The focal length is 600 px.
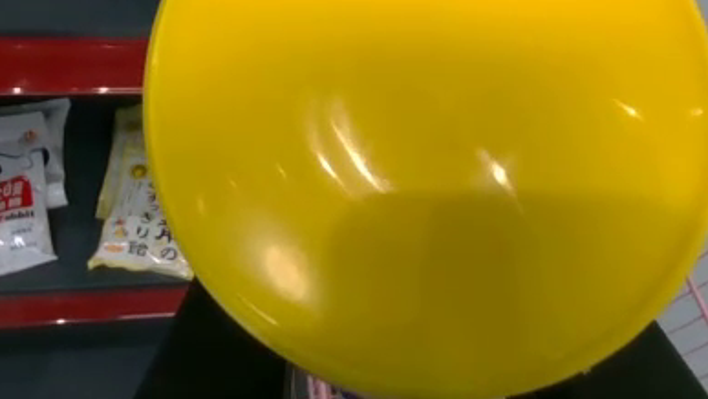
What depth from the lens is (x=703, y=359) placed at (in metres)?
1.319

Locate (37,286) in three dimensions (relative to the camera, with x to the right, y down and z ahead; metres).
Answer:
(-0.389, 0.107, 0.737)

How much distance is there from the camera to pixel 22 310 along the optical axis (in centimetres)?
73.8

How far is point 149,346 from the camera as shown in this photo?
108.3 centimetres

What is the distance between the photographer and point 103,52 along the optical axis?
0.411m

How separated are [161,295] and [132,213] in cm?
11.1

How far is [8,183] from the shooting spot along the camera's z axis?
0.750 meters

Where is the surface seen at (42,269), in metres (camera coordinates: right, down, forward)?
(-0.386, 0.088, 0.743)

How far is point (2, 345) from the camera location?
106.1 centimetres

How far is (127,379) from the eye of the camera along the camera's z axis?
3.461 ft

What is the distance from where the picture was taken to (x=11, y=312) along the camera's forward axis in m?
0.737

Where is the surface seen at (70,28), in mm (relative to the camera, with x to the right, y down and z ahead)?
(-200, -119, 411)

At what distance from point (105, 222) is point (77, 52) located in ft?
1.363

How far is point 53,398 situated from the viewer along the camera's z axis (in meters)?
1.037
